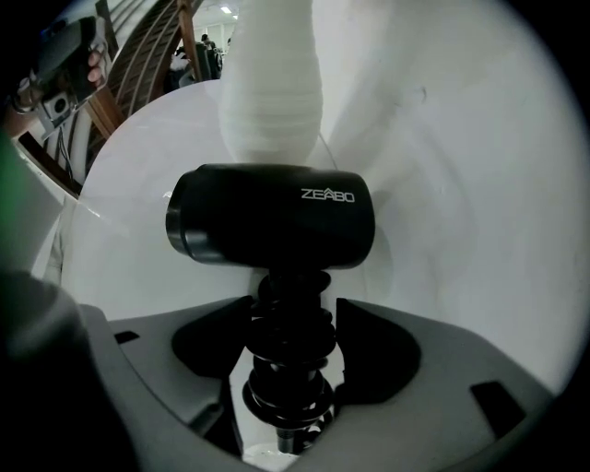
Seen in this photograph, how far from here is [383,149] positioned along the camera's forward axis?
0.371 ft

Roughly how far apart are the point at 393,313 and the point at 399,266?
62mm

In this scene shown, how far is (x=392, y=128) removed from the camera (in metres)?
0.10

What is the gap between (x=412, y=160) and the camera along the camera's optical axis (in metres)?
0.09

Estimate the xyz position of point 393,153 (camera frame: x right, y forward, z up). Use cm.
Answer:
(9.3, 10.5, 7.6)

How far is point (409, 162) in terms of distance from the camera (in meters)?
0.09

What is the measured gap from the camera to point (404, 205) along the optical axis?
10.4 cm

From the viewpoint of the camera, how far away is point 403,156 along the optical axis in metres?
0.10

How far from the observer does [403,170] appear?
9.9 centimetres

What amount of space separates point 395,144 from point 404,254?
0.339 feet

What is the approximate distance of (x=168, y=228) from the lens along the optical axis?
3.64 inches

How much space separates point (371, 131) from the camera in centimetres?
12.2

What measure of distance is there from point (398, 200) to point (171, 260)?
10.20 inches

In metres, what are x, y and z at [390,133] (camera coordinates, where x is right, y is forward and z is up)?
(0.092, 0.101, 0.097)

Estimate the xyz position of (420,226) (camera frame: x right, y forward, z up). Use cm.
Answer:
(10.3, 9.1, 0.6)

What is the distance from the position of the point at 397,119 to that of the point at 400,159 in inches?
1.60
